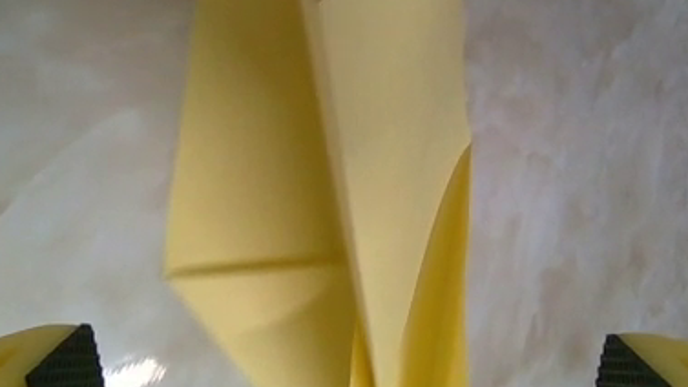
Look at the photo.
Find: distance between gripper tips and the paper located at <316, 243>.
=> around 3.7 inches
